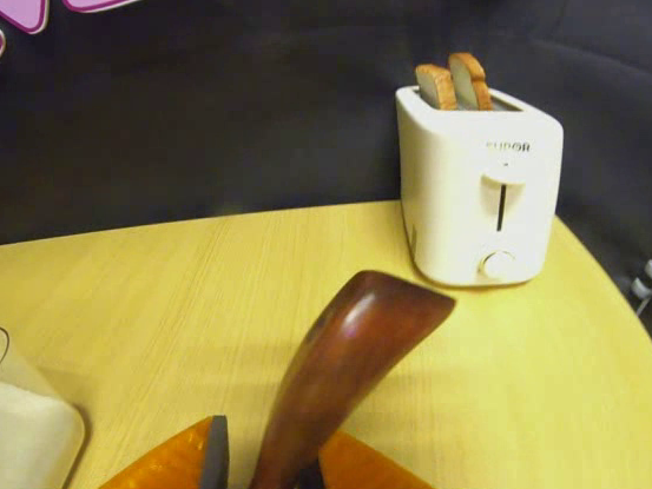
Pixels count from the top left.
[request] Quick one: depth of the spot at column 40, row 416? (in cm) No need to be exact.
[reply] About 16 centimetres
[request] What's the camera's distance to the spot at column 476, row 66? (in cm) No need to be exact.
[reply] About 29 centimetres
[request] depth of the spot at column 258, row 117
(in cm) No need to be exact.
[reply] About 39 centimetres
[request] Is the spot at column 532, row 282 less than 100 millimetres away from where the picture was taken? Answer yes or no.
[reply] No
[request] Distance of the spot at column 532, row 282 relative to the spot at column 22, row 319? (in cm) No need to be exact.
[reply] About 57 centimetres
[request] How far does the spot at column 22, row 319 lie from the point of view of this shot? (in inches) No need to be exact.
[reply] About 14 inches
